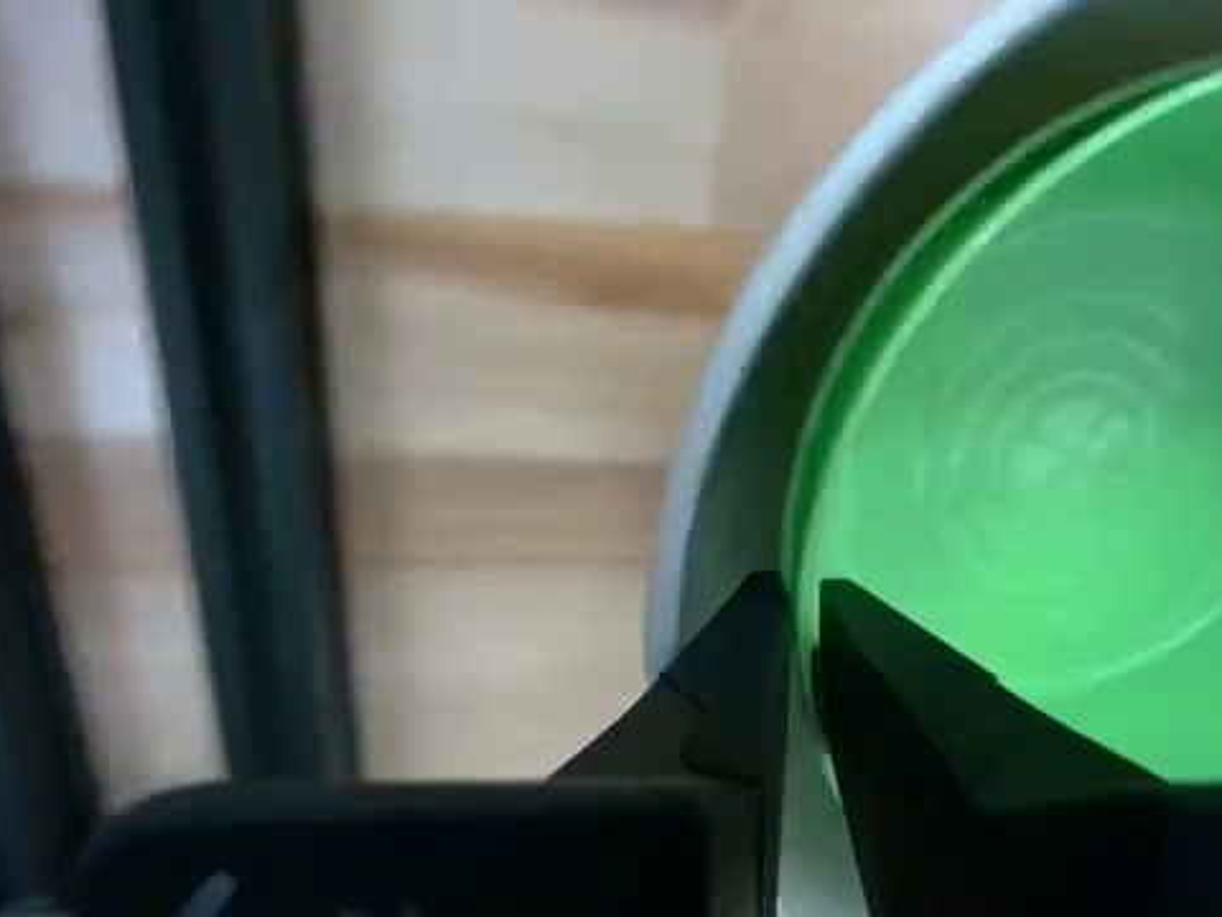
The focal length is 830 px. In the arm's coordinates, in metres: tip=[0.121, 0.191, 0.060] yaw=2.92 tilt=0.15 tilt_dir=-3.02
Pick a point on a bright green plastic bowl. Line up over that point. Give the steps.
Bright green plastic bowl: at (1169, 441)
Where the gripper would land: (735, 468)
Offset right in the image ≈ 0.079 m
Offset up in the image ≈ 0.009 m
Image right, in the arm's axes = (cos(yaw), sin(yaw)) = (cos(2.92), sin(2.92)) = (-0.976, 0.220)
Image up, in the arm's axes = (-sin(yaw), cos(yaw)) = (-0.220, -0.976)
Move = offset right · image right + offset up · image up = 0.079 · (-0.976, 0.220) + 0.009 · (-0.220, -0.976) = (-0.079, 0.009) m
Goal = tip + move = (0.121, 0.191) + (-0.079, 0.009) = (0.042, 0.200) m
Length of the move = √((-0.079)² + 0.009²) = 0.080 m
Lined up before moving (within 0.02 m)? 0.080 ≥ 0.02, so no
